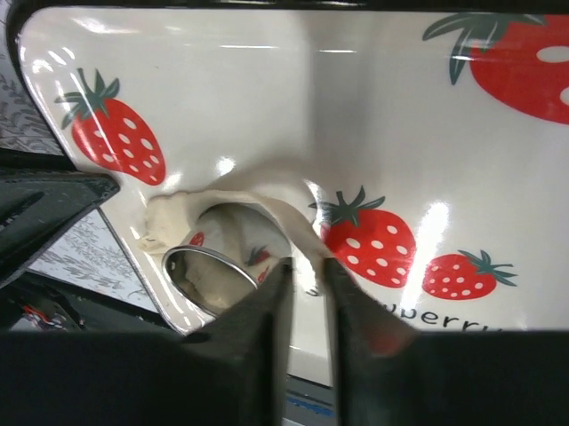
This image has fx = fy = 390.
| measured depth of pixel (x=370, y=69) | 127 millimetres |
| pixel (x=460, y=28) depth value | 109 millimetres |
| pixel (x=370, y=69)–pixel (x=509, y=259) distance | 99 millimetres |
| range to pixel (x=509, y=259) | 155 millimetres |
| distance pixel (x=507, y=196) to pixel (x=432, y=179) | 28 millimetres |
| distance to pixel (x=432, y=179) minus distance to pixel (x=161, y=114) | -35 millimetres |
